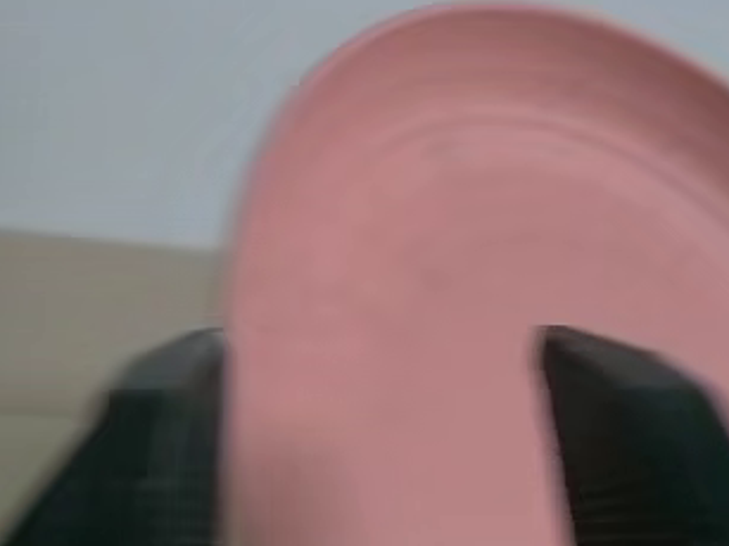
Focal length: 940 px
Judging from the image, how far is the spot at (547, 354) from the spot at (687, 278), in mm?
141 mm
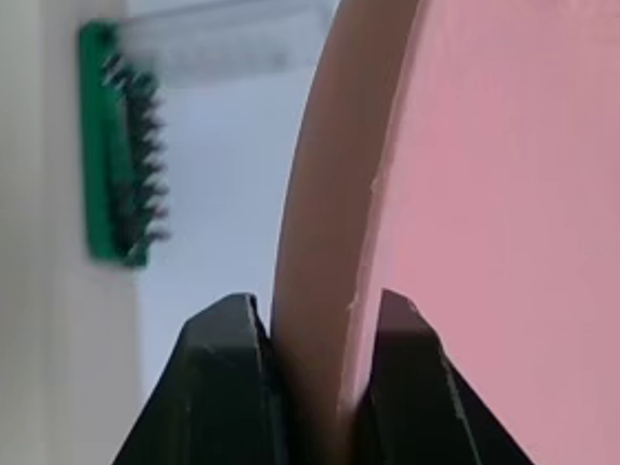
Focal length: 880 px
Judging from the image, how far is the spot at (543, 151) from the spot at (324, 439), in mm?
109 mm
